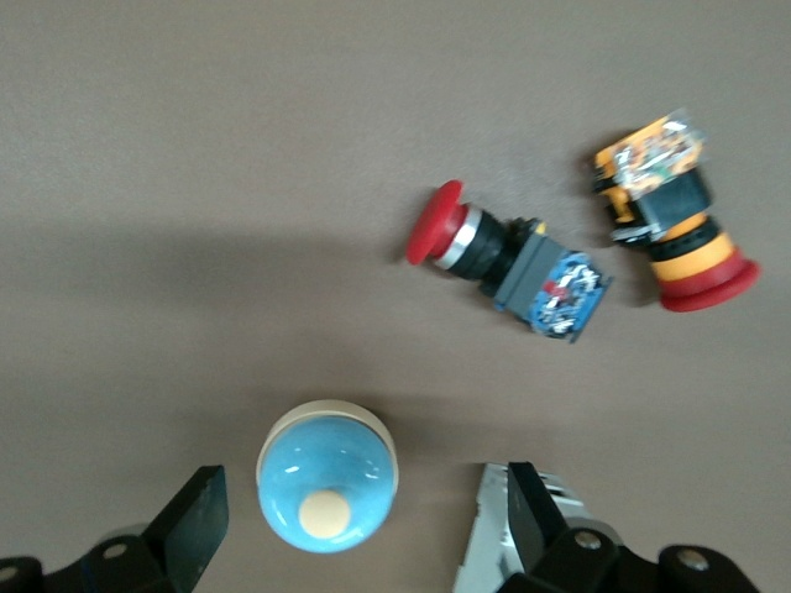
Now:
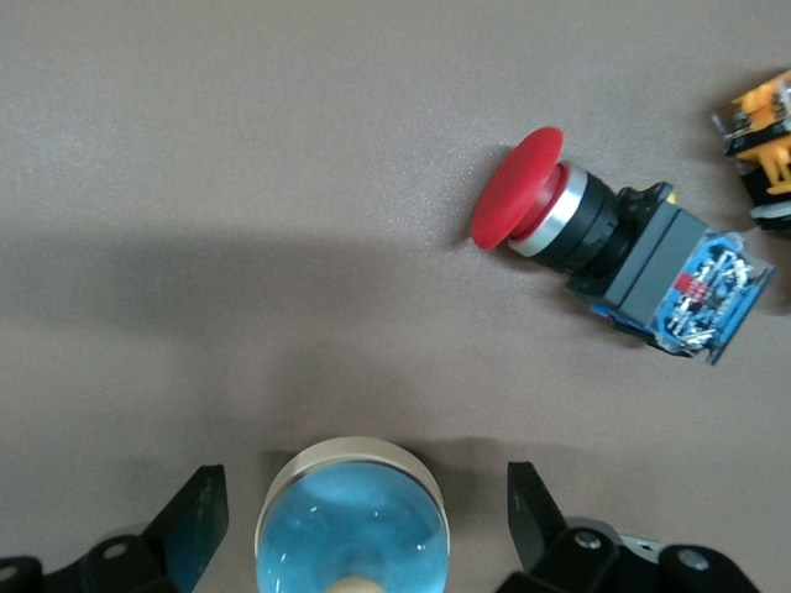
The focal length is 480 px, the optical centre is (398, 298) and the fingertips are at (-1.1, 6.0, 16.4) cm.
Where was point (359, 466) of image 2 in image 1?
[331, 420]
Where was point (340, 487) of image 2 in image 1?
[317, 435]
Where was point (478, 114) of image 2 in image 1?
[412, 163]
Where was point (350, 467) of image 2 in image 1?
[325, 421]
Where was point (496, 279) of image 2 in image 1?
[427, 284]
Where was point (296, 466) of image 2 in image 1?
[286, 419]
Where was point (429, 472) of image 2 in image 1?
[383, 424]
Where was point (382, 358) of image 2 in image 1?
[348, 341]
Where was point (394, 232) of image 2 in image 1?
[354, 250]
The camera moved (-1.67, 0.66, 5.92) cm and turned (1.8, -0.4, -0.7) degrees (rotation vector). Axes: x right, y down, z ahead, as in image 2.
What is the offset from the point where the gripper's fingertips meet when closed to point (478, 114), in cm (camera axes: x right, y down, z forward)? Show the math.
Same point in image 1: (412, 163)
Lens distortion: small
Without the rotation = (412, 163) rotated by (-1.8, 0.4, 0.7) degrees = (417, 179)
Disparity in y = 179 - 114 = 65 px
Pixels from centre = 179 - 298 = -119 px
Depth = (focal length * move down - pixels from centre * move ahead) / disparity = (480 * 0.66 - (-119) * 5.92) / 65 = (316.8 - (-704.48)) / 65 = 1021.28 / 65 = 15.7 cm
Right of the camera = (x - centre x) * depth / focal length = (478 - 398) * 15.7 / 480 = 2.6 cm
Down from the camera = (y - centre y) * depth / focal length = (114 - 298) * 15.7 / 480 = -6.0 cm
Offset = (right, down, depth) - fingertips = (2.6, -6.0, 15.7) - (-1.1, 6.0, 16.4) = (3.7, -12.0, -0.7) cm
If I closed now, would that point be between the fingertips? no
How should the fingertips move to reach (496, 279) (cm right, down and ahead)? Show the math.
Same point in image 1: (427, 284)
Lens distortion: small
Without the rotation = (427, 284) rotated by (-1.8, 0.4, 0.7) degrees = (430, 299)
Disparity in x = 430 - 496 = -66 px
Pixels from centre = 430 - 398 = 32 px
Depth = (focal length * move right - pixels from centre * move ahead) / disparity = (480 * (-1.67) - 32 * 5.92) / (-66) = (-801.6 - 189.44) / (-66) = -991.04 / (-66) = 15.0 cm
Right of the camera = (x - centre x) * depth / focal length = (496 - 398) * 15.0 / 480 = 3.1 cm
Down from the camera = (y - centre y) * depth / focal length = (279 - 298) * 15.0 / 480 = -0.6 cm
Offset = (right, down, depth) - fingertips = (3.1, -0.6, 15.0) - (-1.1, 6.0, 16.4) = (4.2, -6.6, -1.4) cm
If I closed now, would that point be between the fingertips? no
